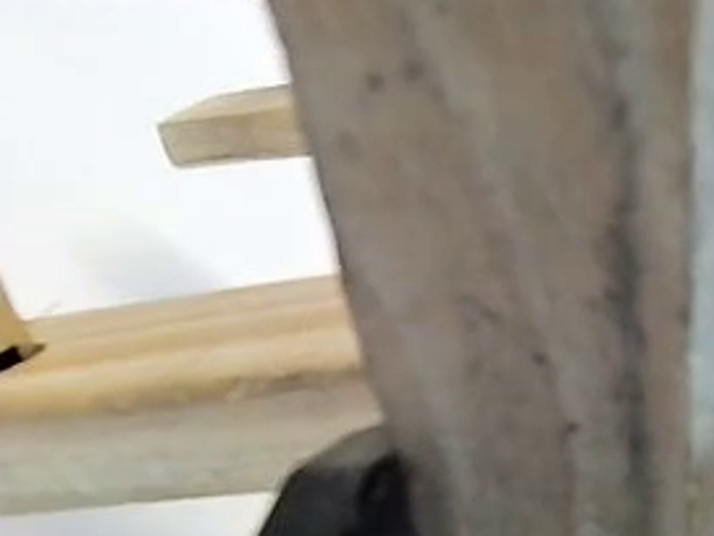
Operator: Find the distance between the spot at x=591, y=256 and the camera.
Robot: 6.3 cm.
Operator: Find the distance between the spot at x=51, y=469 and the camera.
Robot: 13.3 cm.
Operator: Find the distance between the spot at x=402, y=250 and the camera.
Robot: 7.0 cm.
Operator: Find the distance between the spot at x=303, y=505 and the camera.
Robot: 7.2 cm.
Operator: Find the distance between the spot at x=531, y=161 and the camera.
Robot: 6.3 cm.
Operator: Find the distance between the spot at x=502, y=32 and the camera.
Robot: 6.1 cm.
